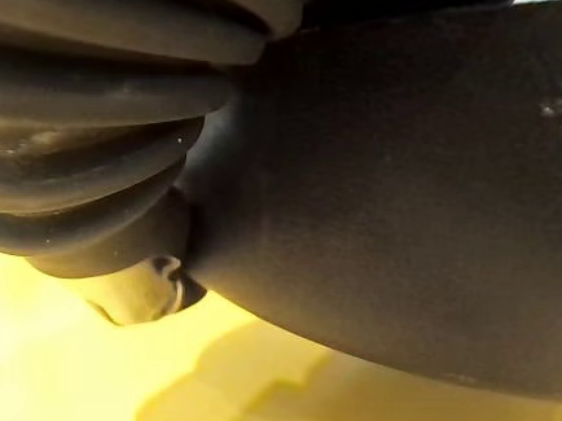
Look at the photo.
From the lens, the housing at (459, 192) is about 0.07 meters away.
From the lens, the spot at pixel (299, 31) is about 0.08 meters away.
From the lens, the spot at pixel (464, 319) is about 0.08 meters away.
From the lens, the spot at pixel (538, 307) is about 0.07 meters away.
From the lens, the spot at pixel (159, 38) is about 0.05 meters away.
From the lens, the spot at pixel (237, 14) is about 0.06 meters away.
